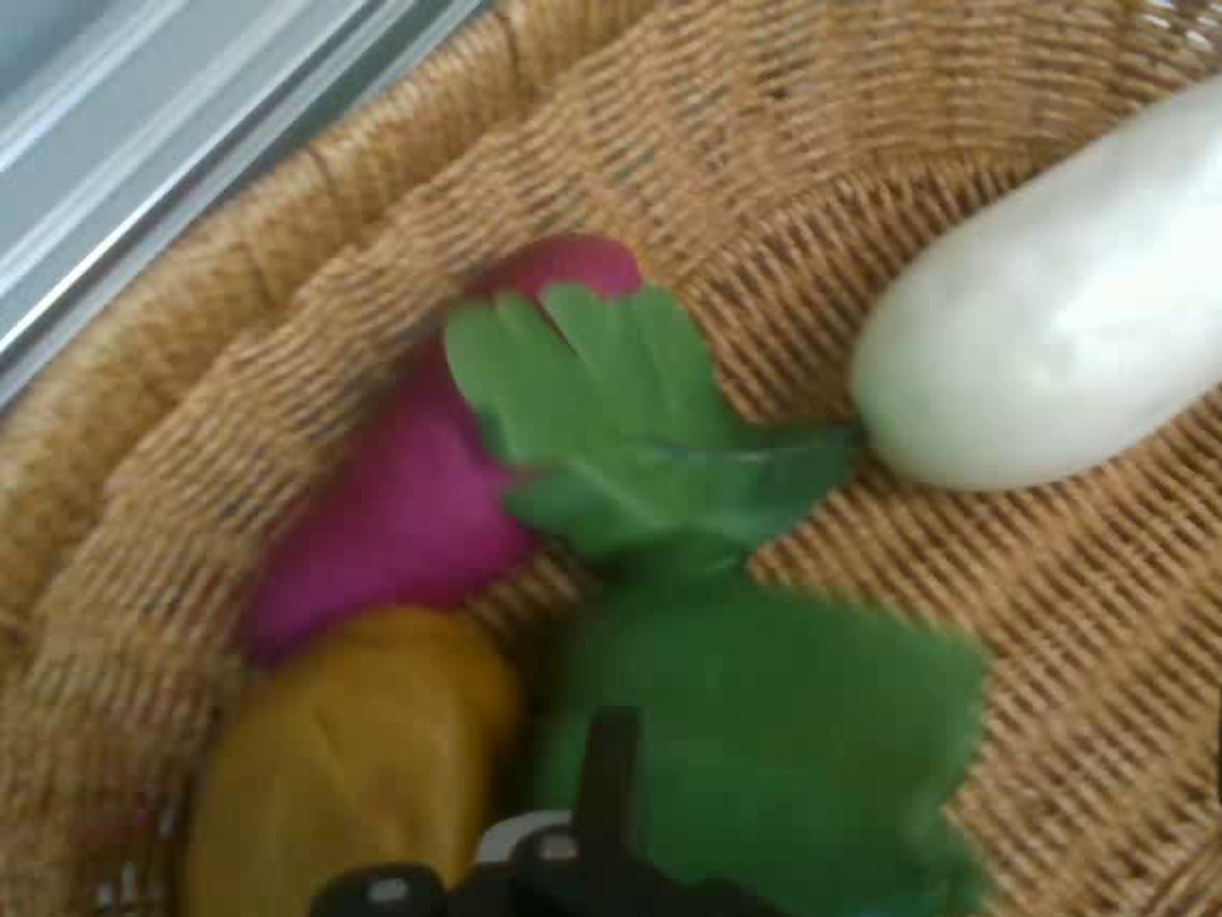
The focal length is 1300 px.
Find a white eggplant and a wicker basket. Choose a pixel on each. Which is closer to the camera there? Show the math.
White eggplant: at (1119, 291), depth ≈ 25.3 cm
Wicker basket: at (861, 130), depth ≈ 31.8 cm
Comparison: 25.3 < 31.8
Closer to the camera: white eggplant
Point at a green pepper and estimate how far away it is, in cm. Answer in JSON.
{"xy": [775, 743], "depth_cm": 20.6}
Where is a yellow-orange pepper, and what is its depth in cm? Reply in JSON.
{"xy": [356, 778], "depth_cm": 20.9}
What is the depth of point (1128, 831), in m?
0.277
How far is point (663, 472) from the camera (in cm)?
25.4
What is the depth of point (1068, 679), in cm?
28.6
